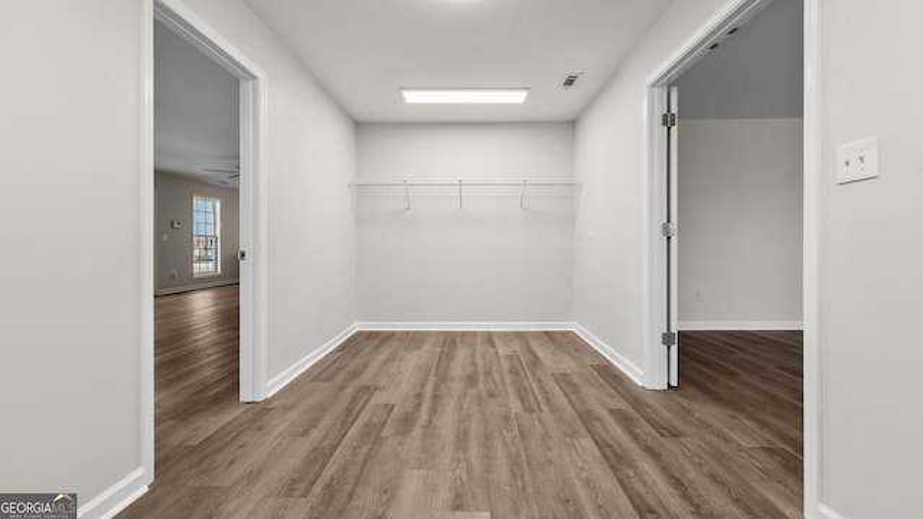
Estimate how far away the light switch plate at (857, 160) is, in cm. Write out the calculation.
Edges: (857, 139), (857, 181)
Real size ≈ 12.9 cm
Apparent size = 181 − 139 = 42 px
Focal length ≈ 410 px
Depth = focal length × real size / apparent size = 410 × 12.9 / 42 = 125.9 cm
